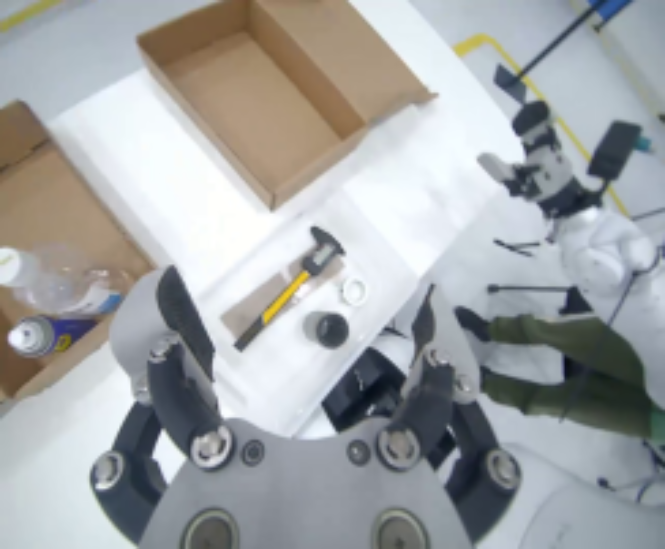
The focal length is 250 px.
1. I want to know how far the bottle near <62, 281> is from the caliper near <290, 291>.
10.5 in
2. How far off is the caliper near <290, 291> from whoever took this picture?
15.6 in
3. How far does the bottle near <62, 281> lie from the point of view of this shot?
8.2 in
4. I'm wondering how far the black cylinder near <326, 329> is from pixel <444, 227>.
13.7 in
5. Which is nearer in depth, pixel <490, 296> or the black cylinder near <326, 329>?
the black cylinder near <326, 329>
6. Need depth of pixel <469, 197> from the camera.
21.0 in
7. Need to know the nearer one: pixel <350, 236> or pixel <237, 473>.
pixel <237, 473>
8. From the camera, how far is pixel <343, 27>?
19.2 in
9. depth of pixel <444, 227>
19.9 in
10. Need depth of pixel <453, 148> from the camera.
21.3 in
